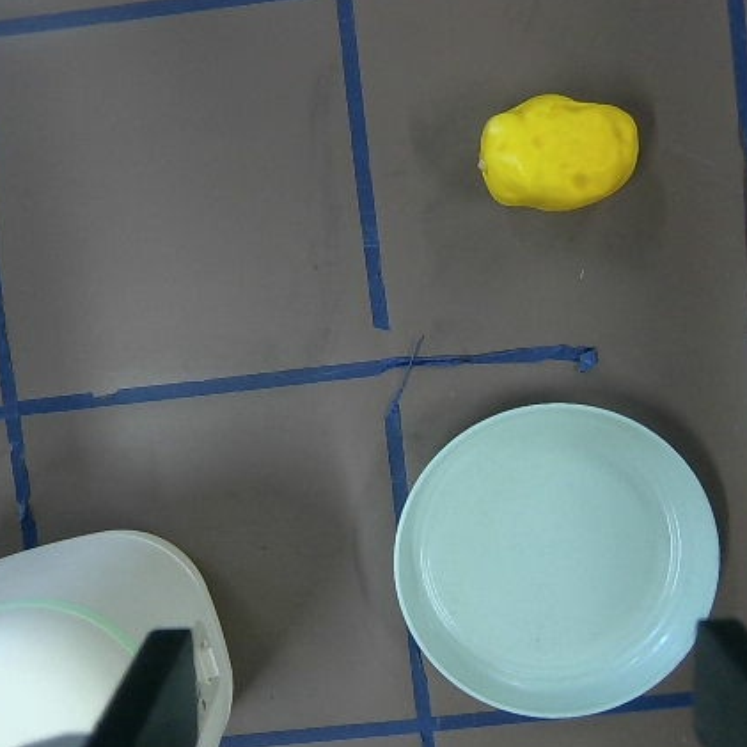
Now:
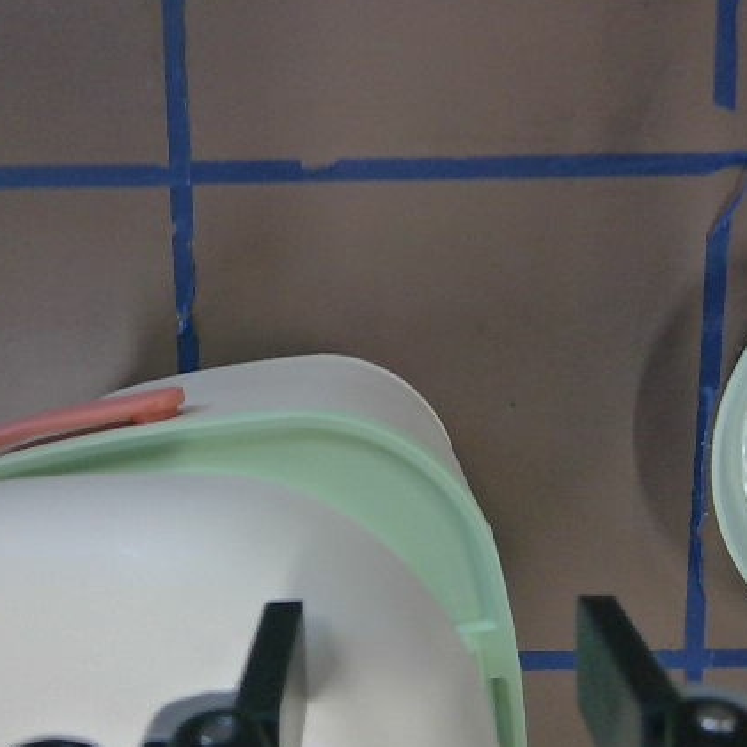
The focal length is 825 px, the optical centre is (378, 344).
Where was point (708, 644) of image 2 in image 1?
[434, 712]
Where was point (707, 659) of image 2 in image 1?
[435, 724]
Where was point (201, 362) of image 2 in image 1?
[38, 539]
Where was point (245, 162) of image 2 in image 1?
[55, 397]
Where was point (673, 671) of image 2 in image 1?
[408, 736]
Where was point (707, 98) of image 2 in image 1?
[369, 324]
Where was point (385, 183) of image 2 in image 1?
[154, 402]
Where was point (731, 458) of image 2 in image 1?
[415, 576]
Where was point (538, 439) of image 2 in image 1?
[285, 571]
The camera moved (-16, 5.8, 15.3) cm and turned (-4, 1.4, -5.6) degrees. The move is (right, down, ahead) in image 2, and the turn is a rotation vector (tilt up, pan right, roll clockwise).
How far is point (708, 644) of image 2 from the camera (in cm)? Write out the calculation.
Same point in image 1: (434, 712)
Lens distortion: small
With the camera's turn undone = (434, 712) rotated by (4, -1.4, 5.6) degrees = (380, 647)
Disparity in x = 380 - 708 = -328 px
Pixels from centre = 380 - 378 = 2 px
Depth = (focal length * move right - pixels from centre * move ahead) / disparity = (825 * (-16) - 2 * 15.3) / (-328) = (-13200 - 30.6) / (-328) = -13230.6 / (-328) = 40.3 cm
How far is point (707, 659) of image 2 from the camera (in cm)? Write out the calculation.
Same point in image 1: (435, 724)
Lens distortion: small
With the camera's turn undone = (435, 724) rotated by (4, -1.4, 5.6) degrees = (380, 659)
Disparity in x = 380 - 707 = -327 px
Pixels from centre = 380 - 378 = 2 px
Depth = (focal length * move right - pixels from centre * move ahead) / disparity = (825 * (-16) - 2 * 15.3) / (-327) = (-13200 - 30.6) / (-327) = -13230.6 / (-327) = 40.5 cm
